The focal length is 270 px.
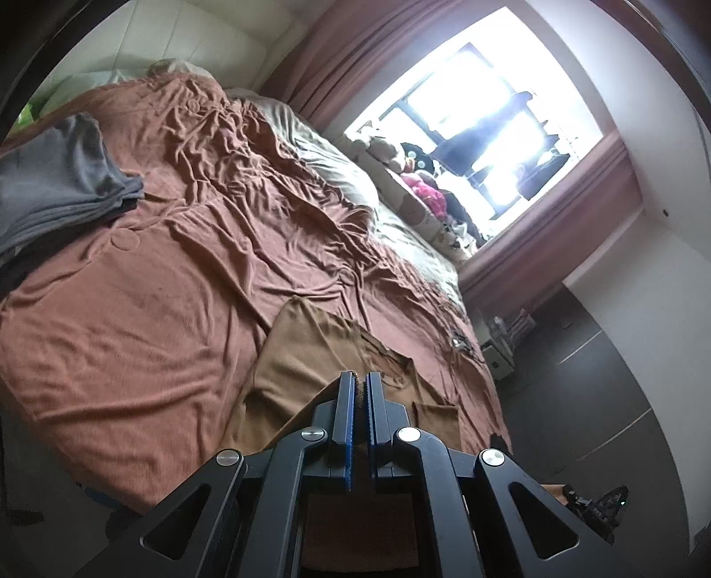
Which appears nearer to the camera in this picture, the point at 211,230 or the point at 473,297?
the point at 211,230

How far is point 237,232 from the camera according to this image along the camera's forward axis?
0.52 m

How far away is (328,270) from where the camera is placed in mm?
689

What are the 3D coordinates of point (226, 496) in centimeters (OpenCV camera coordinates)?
(-3.2, 4.7, 5.1)

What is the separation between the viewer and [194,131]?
50.3 cm

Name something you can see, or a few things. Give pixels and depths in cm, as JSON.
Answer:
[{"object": "tan-brown garment", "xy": [320, 356], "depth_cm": 46.1}, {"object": "rust-coloured bedsheet", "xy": [156, 311], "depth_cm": 28.7}]

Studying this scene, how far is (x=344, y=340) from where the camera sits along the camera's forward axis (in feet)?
1.78

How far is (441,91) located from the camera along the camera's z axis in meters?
1.82

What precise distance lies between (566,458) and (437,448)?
1.80m

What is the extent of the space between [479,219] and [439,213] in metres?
0.70

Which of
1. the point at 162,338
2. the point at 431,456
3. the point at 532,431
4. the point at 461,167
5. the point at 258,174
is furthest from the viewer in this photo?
the point at 461,167

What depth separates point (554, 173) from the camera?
157.3 cm

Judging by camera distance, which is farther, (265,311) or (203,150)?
(203,150)

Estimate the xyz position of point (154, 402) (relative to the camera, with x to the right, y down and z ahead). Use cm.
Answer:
(-21.6, 10.0, 22.2)

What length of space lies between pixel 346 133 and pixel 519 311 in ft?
5.76

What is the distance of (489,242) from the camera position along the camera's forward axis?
165.7cm

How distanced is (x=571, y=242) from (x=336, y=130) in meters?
1.85

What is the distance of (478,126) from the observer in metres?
1.55
